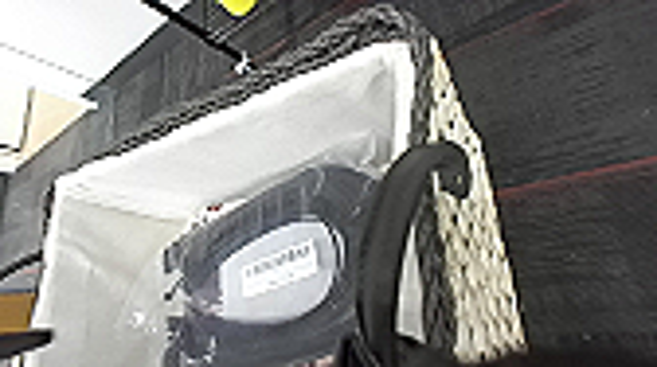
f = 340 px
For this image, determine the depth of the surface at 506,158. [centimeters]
It's 65 cm away.
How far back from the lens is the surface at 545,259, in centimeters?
The camera is 58 cm from the surface at 545,259.
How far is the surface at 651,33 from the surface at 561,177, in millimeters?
Best guess: 268 mm.
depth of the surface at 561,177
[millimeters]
Estimated at 589 mm.
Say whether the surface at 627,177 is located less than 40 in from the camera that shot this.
Yep
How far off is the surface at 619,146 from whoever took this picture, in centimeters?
I'd say 55 cm.
